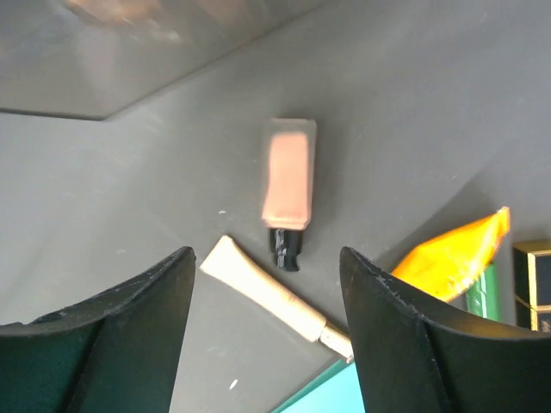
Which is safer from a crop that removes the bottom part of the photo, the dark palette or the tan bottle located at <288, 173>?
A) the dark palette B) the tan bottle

B) the tan bottle

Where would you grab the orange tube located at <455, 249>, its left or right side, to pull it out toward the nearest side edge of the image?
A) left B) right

B) right

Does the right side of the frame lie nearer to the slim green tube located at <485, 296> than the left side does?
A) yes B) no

A) yes

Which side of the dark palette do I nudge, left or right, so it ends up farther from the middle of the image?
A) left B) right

A) left

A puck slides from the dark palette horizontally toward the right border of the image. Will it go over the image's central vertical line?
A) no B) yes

A) no

